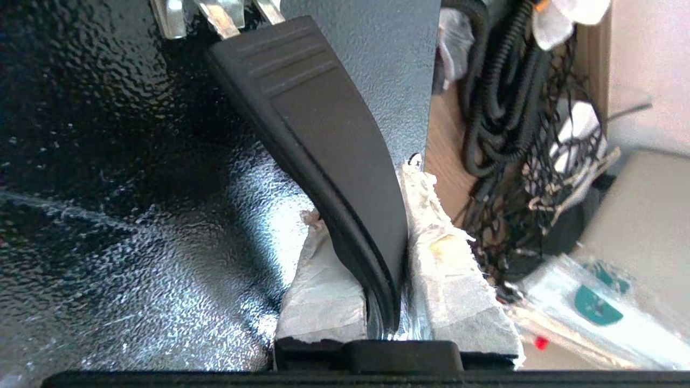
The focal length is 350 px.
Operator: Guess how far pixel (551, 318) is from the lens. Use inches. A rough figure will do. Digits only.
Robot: 27
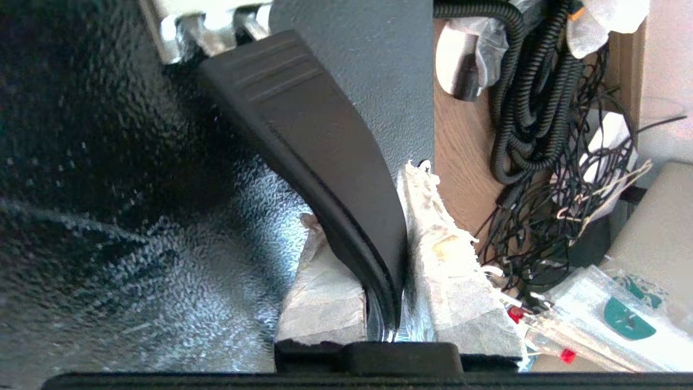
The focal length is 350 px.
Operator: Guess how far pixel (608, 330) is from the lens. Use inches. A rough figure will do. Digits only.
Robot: 26
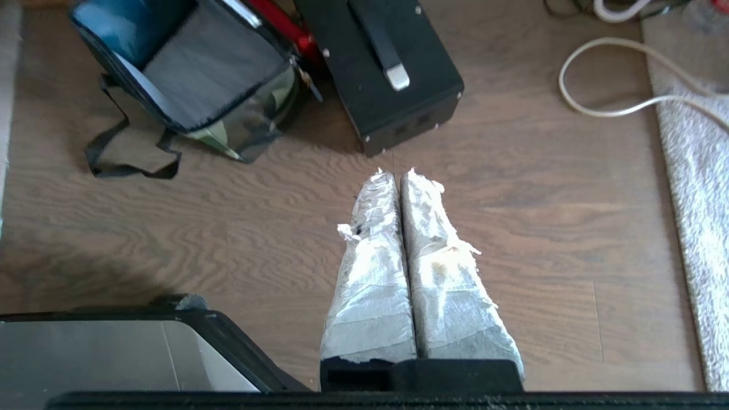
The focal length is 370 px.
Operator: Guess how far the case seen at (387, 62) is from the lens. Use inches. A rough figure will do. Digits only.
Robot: 20
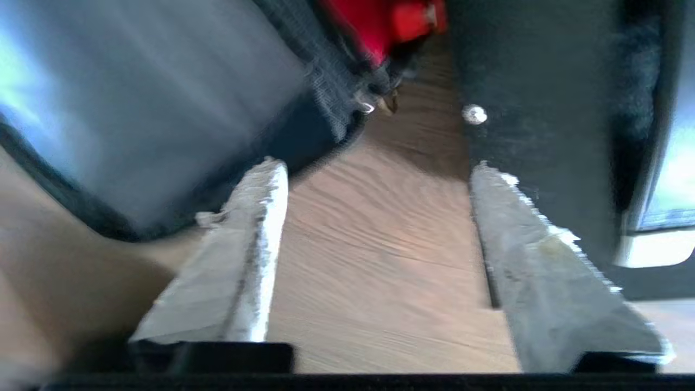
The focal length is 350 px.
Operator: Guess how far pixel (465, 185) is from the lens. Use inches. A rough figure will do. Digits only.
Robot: 14
